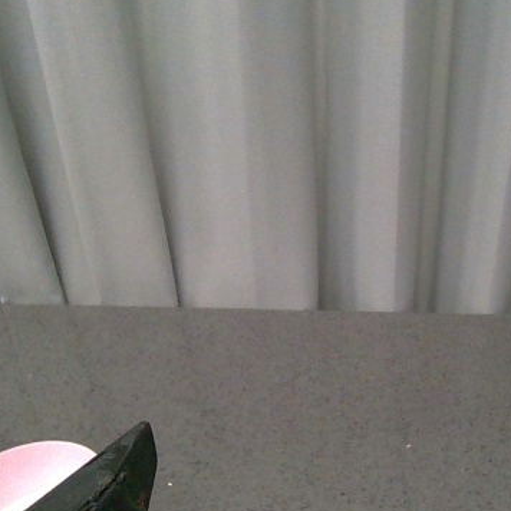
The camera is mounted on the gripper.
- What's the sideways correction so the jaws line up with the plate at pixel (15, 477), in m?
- Left: 0.251 meters
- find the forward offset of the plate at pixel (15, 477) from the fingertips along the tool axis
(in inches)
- 9.2 inches
